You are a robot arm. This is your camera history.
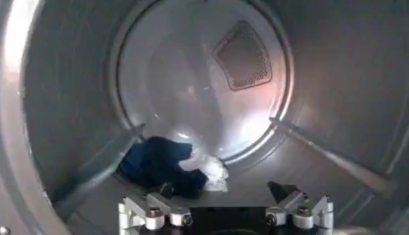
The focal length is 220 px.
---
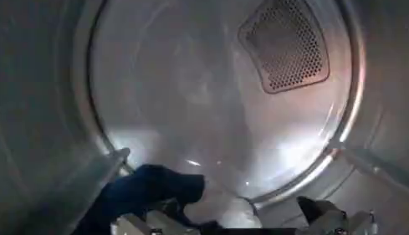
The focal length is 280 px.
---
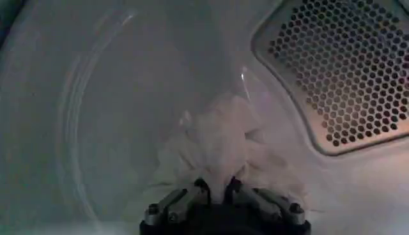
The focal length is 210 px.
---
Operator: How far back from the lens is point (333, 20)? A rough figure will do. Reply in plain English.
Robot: Point (333, 20) appears at a camera distance of 15 centimetres.
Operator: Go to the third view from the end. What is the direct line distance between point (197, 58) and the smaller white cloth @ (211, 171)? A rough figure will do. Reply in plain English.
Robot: A straight line from point (197, 58) to the smaller white cloth @ (211, 171) would be 3 centimetres long.
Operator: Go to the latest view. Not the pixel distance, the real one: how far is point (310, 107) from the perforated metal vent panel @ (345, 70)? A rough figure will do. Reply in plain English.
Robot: Point (310, 107) and the perforated metal vent panel @ (345, 70) are 3 centimetres apart.
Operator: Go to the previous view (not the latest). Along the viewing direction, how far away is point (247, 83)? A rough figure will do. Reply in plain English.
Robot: The depth of point (247, 83) is 5 centimetres.
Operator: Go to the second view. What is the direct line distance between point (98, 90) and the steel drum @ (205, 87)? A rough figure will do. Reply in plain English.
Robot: The Euclidean distance from point (98, 90) to the steel drum @ (205, 87) measures 2 centimetres.
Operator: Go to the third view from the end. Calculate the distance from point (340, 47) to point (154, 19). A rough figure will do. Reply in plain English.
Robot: The straight-line distance between point (340, 47) and point (154, 19) is 4 centimetres.
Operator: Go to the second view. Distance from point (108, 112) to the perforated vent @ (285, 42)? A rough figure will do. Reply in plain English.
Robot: Point (108, 112) lies at a distance from the perforated vent @ (285, 42) of about 3 centimetres.
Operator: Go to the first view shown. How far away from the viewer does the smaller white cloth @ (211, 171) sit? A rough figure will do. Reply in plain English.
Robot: The z-distance from the camera to the smaller white cloth @ (211, 171) is 6 centimetres.
